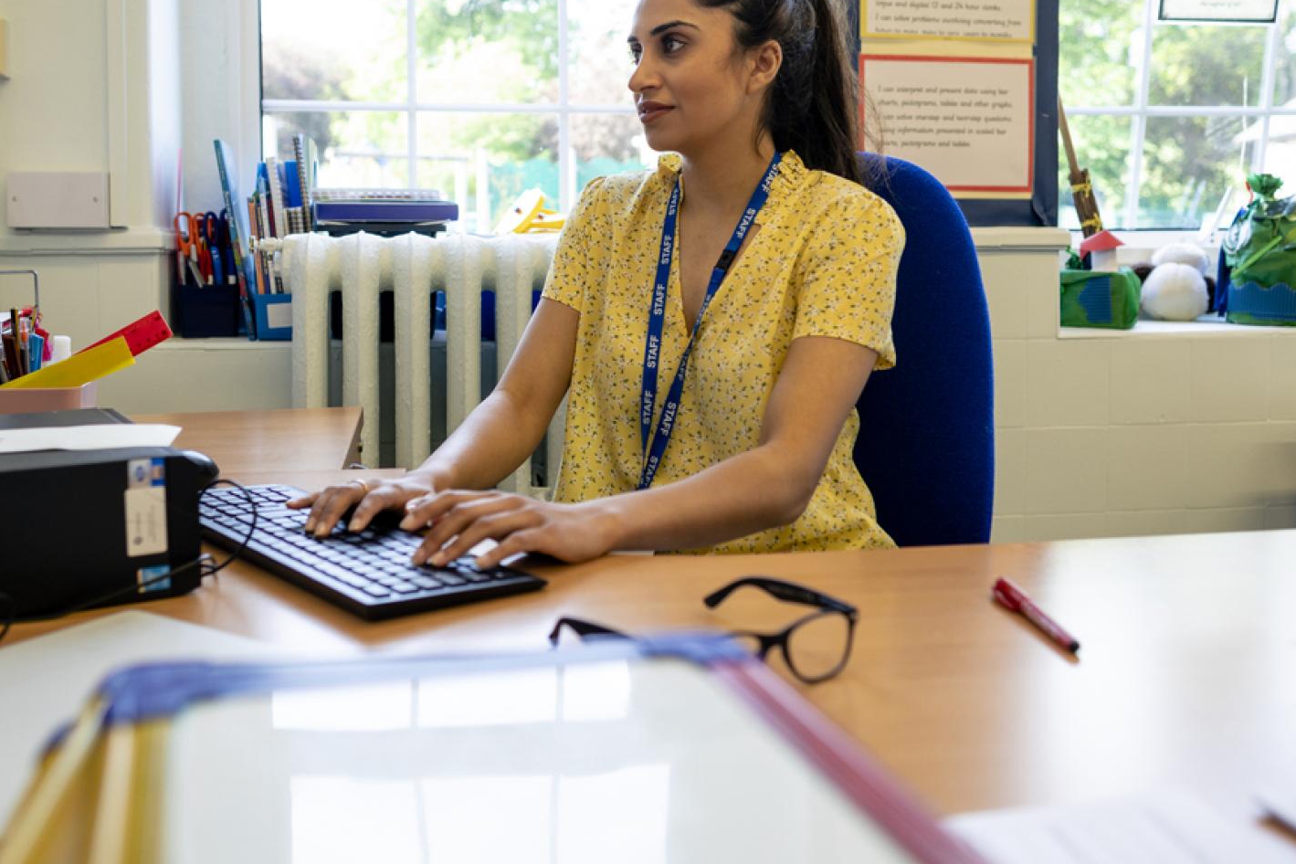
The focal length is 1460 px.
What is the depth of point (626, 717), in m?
0.551
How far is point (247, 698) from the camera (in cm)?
51.8
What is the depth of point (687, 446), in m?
1.645
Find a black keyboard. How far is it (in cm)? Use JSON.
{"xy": [346, 557], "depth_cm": 108.8}
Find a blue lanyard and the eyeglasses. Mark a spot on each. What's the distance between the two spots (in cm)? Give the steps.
Blue lanyard: at (658, 320), depth: about 164.8 cm
Eyeglasses: at (792, 641), depth: about 93.6 cm
Gap across the image: about 20.0 cm
Depth gap = 164.8 - 93.6 = 71.2 cm
Distance = sqrt(gap across the image^2 + depth gap^2) = sqrt(20.0^2 + 71.2^2) = 74.0 cm
